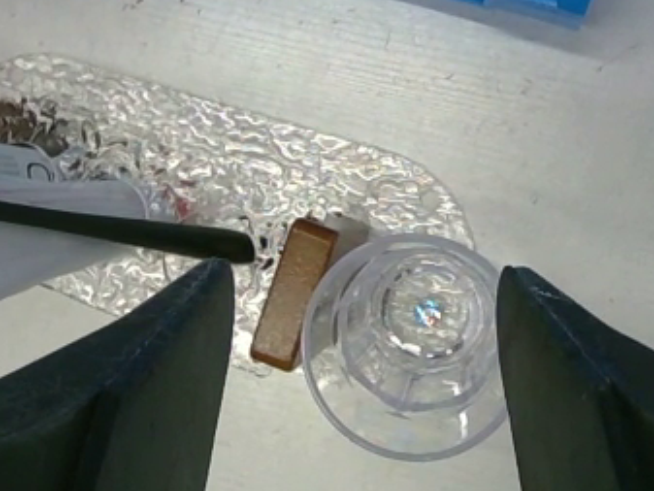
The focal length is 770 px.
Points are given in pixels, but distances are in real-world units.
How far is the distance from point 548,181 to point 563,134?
2.3cm

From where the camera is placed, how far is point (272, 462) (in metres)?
0.396

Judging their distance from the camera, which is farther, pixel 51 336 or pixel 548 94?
pixel 51 336

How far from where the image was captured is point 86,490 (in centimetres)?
7.8

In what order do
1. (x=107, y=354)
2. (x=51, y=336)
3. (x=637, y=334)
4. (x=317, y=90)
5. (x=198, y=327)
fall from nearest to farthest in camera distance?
(x=107, y=354), (x=198, y=327), (x=637, y=334), (x=317, y=90), (x=51, y=336)

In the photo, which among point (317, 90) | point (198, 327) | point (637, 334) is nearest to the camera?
point (198, 327)

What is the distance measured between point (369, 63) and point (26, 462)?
0.328 m

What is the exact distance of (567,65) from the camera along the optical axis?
1.148ft

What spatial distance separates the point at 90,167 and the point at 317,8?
5.70 inches

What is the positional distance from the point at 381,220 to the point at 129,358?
0.283 meters

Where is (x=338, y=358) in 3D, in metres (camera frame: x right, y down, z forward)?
(0.005, 0.045, 0.317)

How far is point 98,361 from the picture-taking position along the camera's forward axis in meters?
0.096

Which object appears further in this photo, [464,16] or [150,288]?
[150,288]

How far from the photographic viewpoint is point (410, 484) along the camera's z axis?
38.1 centimetres

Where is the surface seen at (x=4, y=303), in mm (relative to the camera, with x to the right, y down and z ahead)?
(-172, 30, 423)

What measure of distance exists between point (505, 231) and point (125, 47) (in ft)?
0.712

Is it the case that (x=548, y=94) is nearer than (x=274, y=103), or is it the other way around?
(x=548, y=94)

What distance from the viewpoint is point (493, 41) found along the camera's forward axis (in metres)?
0.357

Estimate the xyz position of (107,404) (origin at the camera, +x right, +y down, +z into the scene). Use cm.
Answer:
(-2.3, 1.7, 8.4)

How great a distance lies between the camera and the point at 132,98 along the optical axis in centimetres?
39.8

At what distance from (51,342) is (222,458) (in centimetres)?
11.0

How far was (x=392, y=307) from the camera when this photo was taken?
0.355 metres

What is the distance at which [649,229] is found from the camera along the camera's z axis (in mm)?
347
